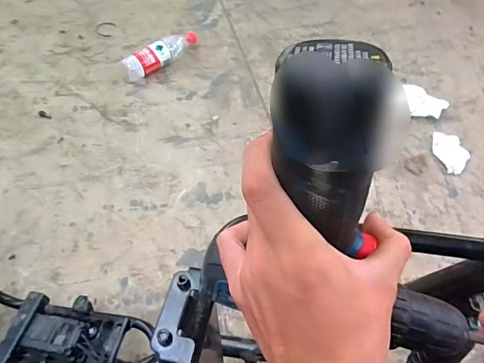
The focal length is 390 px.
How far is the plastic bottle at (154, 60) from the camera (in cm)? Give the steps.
Opposite edges: (127, 71), (196, 34)
Actual span ~ 20.9 cm
Span in the image = sqrt((196 - 127)**2 + (71 - 34)**2) = 78 px
Distance from the camera = focal length * actual span / span in the image = 390 * 20.9 / 78 = 104.5 cm
